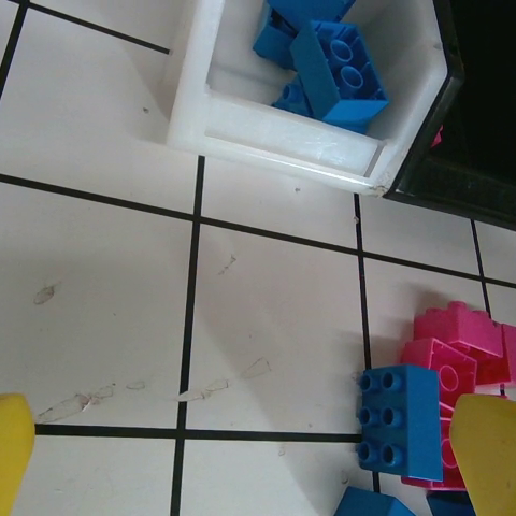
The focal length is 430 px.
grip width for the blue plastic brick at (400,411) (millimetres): 35
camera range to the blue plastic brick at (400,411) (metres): 0.191
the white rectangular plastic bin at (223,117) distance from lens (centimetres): 18.8
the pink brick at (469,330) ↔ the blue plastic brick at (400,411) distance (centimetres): 6.3
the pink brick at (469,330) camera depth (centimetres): 21.9
